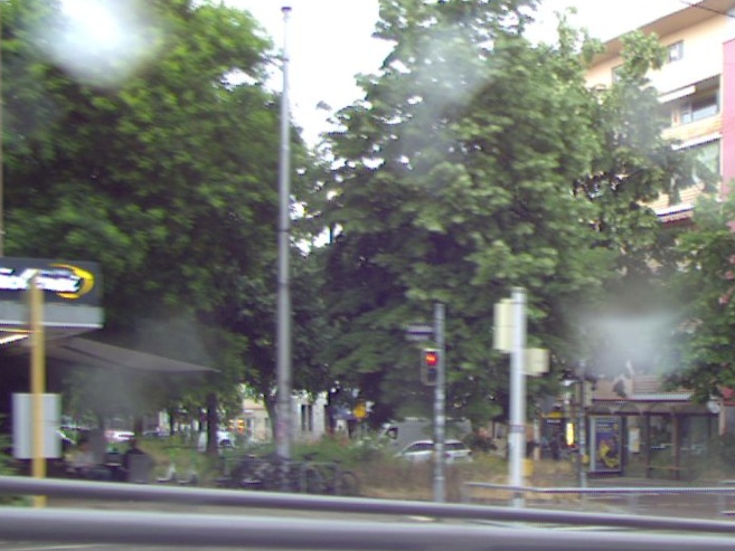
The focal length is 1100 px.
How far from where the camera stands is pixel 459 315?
2351cm

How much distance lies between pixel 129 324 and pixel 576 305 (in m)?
11.6

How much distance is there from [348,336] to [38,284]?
791cm

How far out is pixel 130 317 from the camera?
28703mm

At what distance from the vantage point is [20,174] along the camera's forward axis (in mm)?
25574

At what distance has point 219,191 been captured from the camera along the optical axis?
25.4 metres

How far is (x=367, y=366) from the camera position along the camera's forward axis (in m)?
25.5

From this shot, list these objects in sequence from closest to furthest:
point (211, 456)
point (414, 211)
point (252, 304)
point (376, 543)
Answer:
point (376, 543) → point (414, 211) → point (211, 456) → point (252, 304)

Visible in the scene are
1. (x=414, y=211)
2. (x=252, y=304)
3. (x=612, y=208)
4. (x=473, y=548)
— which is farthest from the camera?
(x=612, y=208)

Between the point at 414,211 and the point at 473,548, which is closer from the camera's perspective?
the point at 473,548

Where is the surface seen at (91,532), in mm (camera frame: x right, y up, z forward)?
(-3930, -3518, 15603)

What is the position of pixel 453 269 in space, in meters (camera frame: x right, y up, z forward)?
(1.84, 0.09, 23.62)

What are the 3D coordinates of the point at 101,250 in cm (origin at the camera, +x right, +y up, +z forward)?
(-551, 44, 2354)

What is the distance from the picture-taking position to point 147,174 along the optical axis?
81.3 feet

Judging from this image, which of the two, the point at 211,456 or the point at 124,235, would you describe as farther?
the point at 211,456

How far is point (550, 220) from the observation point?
2413 centimetres

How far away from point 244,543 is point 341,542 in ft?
4.38

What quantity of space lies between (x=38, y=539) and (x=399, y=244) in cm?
1168

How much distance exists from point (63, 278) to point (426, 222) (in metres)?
7.36

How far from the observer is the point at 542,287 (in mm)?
26906

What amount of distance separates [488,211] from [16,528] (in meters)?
12.9

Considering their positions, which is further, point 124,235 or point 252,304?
point 252,304

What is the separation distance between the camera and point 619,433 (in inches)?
1705
